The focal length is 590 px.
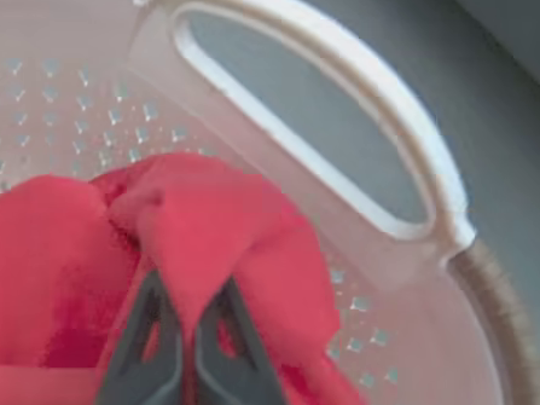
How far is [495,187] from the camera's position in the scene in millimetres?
375

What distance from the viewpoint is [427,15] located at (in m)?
0.408

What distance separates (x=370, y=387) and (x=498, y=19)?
9.21 inches

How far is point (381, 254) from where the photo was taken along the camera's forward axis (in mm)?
180

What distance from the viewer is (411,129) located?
0.152m

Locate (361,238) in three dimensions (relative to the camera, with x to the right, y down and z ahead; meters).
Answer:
(0.027, 0.011, 0.181)

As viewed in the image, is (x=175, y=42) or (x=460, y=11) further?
(x=460, y=11)

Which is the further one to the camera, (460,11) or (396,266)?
(460,11)

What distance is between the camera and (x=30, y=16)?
179mm

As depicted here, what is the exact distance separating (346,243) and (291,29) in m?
0.068

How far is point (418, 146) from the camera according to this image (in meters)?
0.153

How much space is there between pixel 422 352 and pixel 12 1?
162 millimetres

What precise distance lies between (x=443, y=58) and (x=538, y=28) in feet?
0.268

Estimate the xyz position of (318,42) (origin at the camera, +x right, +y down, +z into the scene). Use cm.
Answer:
(1.2, -4.0, 15.3)

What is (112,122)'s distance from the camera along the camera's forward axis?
216 millimetres

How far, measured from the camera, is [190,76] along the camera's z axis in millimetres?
183
